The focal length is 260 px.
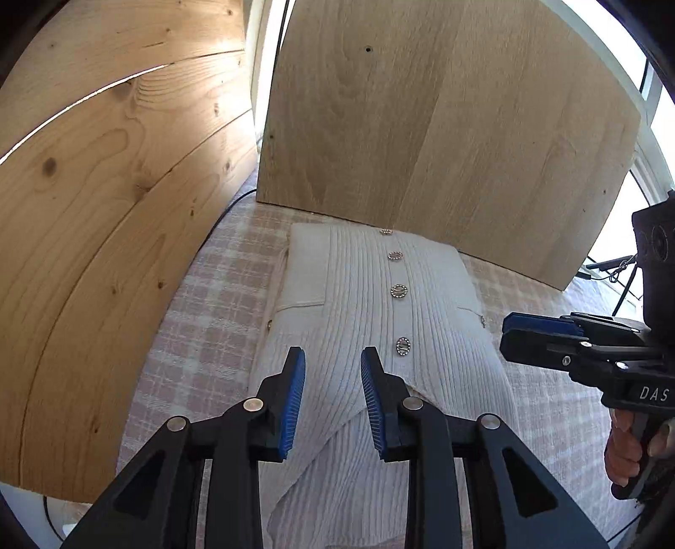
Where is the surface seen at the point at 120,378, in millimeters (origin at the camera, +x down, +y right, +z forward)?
(65, -152, 128)

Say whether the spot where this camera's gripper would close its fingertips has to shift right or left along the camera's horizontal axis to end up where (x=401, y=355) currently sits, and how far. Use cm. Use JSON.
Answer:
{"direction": "right", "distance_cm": 4.4}

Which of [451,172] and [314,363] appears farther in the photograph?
[451,172]

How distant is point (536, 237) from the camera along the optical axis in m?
0.28

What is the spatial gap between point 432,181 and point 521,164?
12.0 centimetres

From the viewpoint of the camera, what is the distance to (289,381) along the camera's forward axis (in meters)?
0.09

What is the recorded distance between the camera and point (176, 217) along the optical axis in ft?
0.62

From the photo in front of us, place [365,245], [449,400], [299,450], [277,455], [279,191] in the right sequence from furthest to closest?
1. [279,191]
2. [365,245]
3. [449,400]
4. [299,450]
5. [277,455]

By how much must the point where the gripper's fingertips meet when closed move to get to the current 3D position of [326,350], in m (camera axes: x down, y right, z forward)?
(0.006, -0.005, 0.030)

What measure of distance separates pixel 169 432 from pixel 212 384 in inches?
4.51

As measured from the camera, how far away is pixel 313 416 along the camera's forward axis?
5.35 inches

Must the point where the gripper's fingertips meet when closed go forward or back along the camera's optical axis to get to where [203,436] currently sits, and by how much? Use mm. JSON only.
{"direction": "back", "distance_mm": 64}

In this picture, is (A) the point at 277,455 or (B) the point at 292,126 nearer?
(A) the point at 277,455

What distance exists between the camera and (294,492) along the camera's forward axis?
108 mm

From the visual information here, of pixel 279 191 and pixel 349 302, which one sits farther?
pixel 279 191

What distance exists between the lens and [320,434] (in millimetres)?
130

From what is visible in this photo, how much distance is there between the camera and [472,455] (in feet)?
0.20

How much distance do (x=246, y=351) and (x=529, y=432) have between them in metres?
0.29

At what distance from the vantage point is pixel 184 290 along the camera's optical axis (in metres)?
0.20

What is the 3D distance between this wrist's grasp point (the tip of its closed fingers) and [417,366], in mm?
64

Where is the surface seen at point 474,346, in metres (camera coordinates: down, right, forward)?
(0.048, 0.110, 0.179)

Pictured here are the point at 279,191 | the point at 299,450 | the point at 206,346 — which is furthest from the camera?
the point at 279,191

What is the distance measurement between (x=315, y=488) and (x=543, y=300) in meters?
0.40

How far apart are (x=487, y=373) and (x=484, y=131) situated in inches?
9.48

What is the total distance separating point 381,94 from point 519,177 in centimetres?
18.9

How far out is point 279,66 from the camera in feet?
0.63

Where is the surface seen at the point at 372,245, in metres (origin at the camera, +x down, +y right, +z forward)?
(-0.033, 0.033, 0.217)
